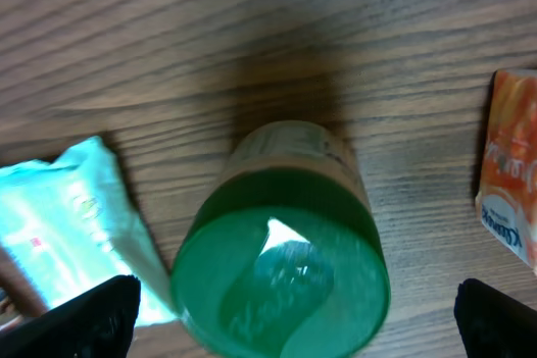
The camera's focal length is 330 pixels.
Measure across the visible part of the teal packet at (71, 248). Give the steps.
Actual span ≈ 7.1 cm
Endpoints: (21, 271), (139, 218)
Span in pixels = √((139 - 21)² + (271 - 218)²) = 129 px
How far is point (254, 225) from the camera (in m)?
0.087
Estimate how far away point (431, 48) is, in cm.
14.5
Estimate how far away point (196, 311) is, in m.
0.099
